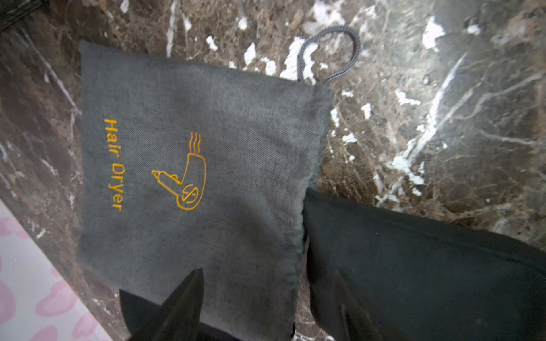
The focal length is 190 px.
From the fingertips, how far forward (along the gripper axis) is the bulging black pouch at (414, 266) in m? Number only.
0.015

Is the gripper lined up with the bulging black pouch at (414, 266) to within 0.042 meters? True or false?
False

